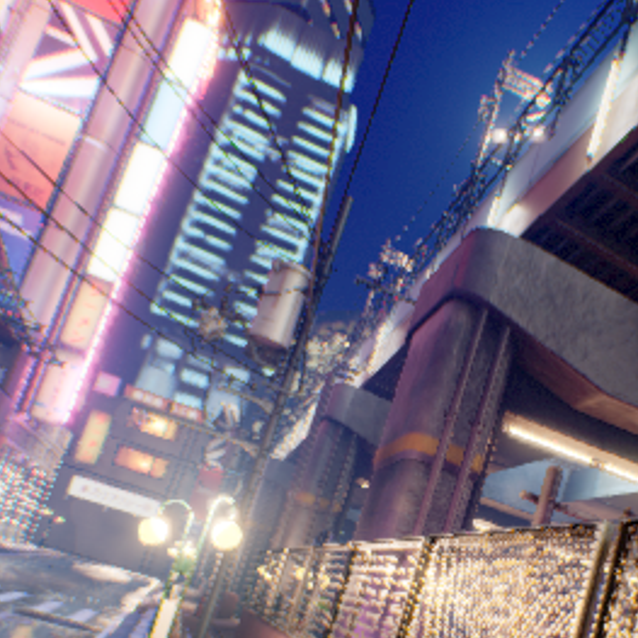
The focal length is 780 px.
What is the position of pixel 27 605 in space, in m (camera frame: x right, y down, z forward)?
(-6.10, 6.16, 16.77)

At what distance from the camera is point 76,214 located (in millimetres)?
37819

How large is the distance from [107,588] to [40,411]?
32.9 feet

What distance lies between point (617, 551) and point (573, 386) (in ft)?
42.8

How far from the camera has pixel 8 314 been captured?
27.2 m

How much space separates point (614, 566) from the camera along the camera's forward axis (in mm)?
2764

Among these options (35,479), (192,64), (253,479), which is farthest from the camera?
(35,479)

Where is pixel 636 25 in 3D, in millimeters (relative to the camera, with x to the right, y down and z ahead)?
(5195, -4580, 13186)

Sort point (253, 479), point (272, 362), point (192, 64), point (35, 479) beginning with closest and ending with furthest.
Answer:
1. point (253, 479)
2. point (272, 362)
3. point (192, 64)
4. point (35, 479)

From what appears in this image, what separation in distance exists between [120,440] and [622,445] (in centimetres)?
4899

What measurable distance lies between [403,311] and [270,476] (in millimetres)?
26411

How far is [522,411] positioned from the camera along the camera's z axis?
51.7 feet

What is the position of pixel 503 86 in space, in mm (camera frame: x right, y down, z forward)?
(6038, -7068, 26229)

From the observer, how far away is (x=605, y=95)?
1299 cm

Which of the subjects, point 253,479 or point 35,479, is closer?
point 253,479

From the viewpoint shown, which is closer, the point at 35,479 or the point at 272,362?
the point at 272,362

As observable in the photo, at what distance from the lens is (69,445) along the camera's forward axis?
1925 inches

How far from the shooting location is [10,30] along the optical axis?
37423 mm

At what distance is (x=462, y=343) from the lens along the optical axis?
14987 millimetres

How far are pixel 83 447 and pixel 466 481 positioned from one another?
39399 mm

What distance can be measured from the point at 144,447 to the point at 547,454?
138 feet

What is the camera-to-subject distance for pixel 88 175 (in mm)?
38403

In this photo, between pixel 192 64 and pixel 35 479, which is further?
pixel 35 479
